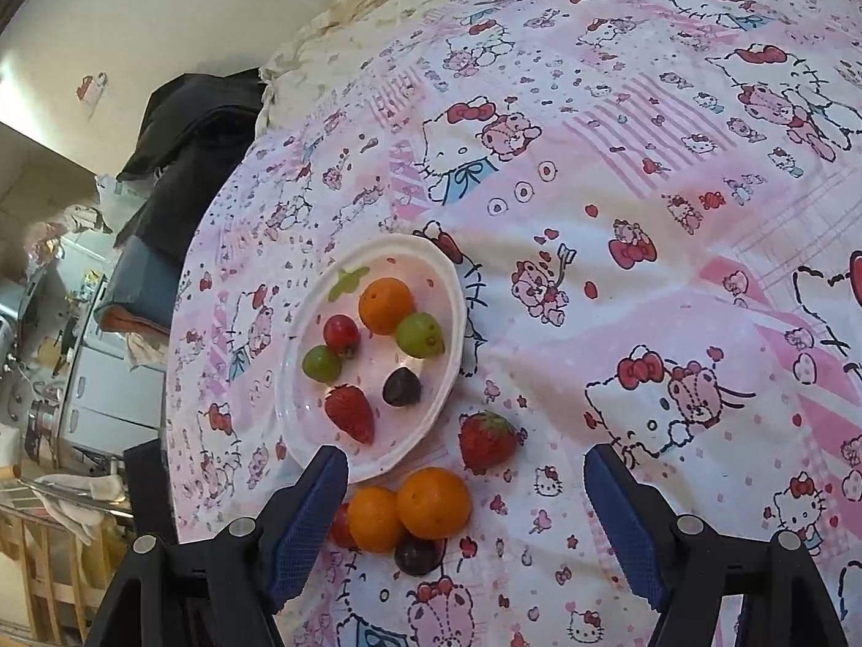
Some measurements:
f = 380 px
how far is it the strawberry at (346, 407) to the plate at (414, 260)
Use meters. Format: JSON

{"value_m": 0.122}

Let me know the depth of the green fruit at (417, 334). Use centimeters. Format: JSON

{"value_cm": 24.7}

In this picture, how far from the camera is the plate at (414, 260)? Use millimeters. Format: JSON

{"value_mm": 286}

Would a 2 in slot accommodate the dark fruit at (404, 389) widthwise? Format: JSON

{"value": true}

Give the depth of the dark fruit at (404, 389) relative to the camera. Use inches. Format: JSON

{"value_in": 9.8}

